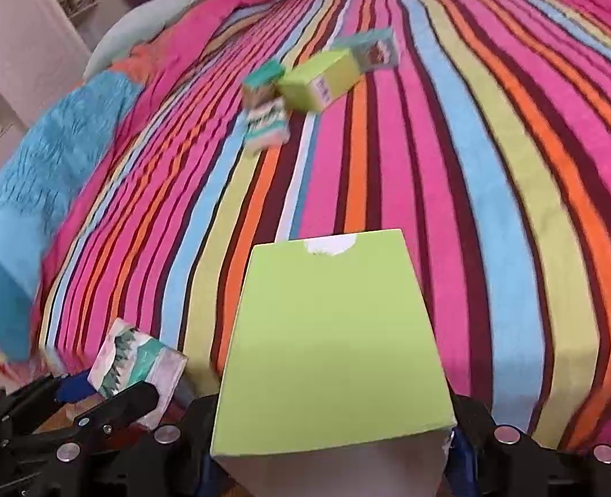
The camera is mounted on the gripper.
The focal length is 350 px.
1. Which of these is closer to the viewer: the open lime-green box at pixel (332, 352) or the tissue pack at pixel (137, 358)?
Going with the open lime-green box.
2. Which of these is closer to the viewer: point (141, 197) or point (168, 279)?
Going with point (168, 279).
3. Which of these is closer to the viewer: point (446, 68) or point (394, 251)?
Going with point (394, 251).
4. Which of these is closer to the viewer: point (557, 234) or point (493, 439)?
Going with point (493, 439).
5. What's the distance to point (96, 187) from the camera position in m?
Maybe 0.583 m.
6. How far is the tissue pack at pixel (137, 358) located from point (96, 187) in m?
The distance is about 0.531 m.
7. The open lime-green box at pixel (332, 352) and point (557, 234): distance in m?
About 0.191 m, straight-line.
